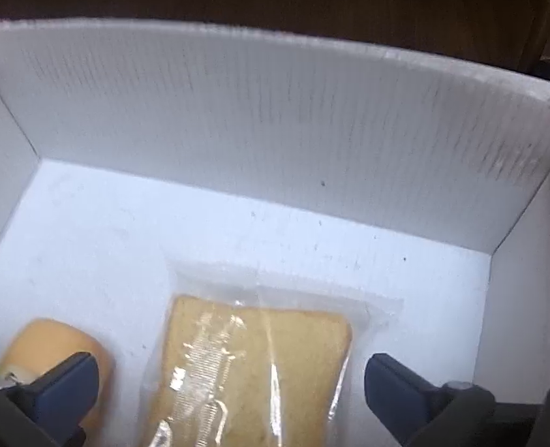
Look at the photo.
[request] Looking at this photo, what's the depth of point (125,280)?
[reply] Close to 245mm.
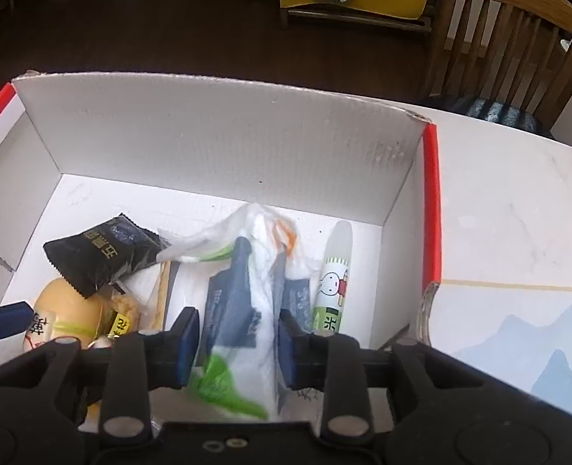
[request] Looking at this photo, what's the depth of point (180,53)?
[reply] Close to 1536mm.
